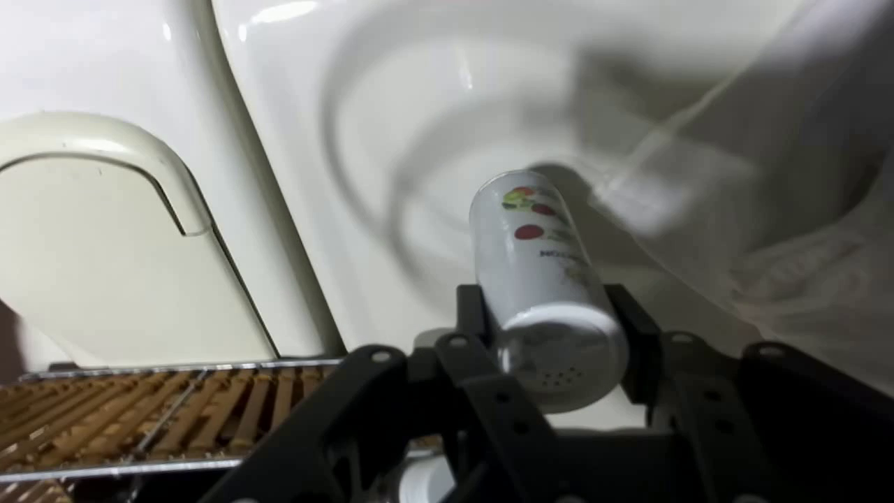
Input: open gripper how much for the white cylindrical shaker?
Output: 3.5 cm
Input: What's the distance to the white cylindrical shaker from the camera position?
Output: 16.3 cm
